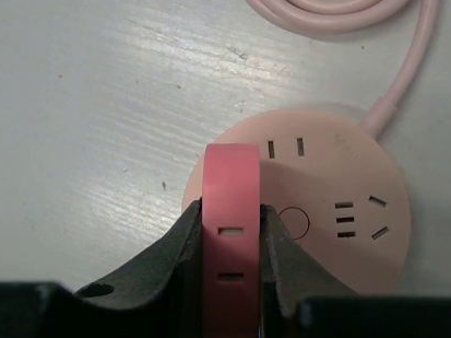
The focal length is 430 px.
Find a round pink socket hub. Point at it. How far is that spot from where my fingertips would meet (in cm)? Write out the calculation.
Where the fingertips would meet: at (236, 213), depth: about 14.9 cm
Round pink socket hub: at (334, 187), depth: about 18.4 cm
Ahead = object depth - fingertip depth = 18.4 - 14.9 = 3.5 cm
Right of the fingertips: about 4.1 cm
Down from the fingertips: about -0.7 cm
Straight-line distance = sqrt(ahead^2 + right^2 + down^2) = sqrt(3.5^2 + 4.1^2 + (-0.7)^2) = 5.4 cm
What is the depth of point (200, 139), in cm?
21.8
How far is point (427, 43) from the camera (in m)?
0.196
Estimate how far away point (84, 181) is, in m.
0.226
